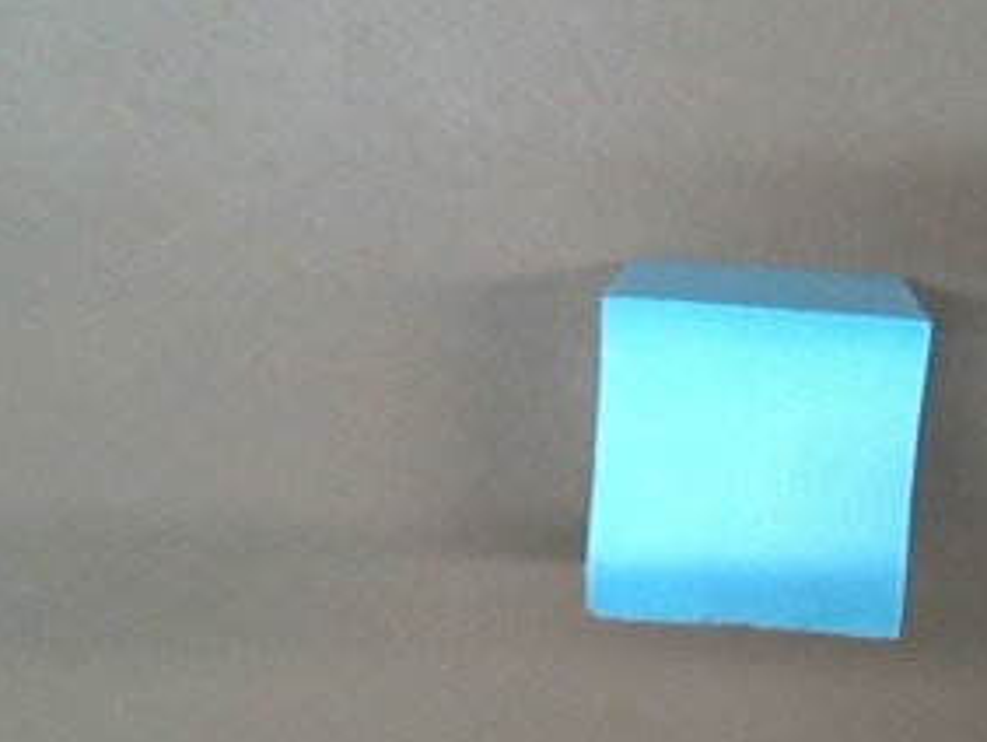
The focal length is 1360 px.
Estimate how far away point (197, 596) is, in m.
0.317
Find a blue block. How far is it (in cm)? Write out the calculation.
Location: (761, 390)
Endpoints: (597, 436), (914, 459)
Span in the image = √((914 − 597)² + (459 − 436)²) = 318 px
Actual span ≈ 5.8 cm
Depth = focal length × actual span / span in the image = 1360 × 5.8 / 318 = 24.8 cm
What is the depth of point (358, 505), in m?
0.312
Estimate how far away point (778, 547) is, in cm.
24.8
